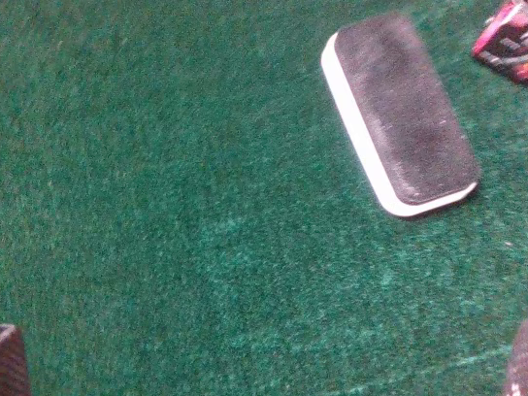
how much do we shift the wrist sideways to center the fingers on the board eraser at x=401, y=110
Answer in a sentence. Compared with the fingertips, the board eraser at x=401, y=110 sits off to the side by 9.3 cm to the right.
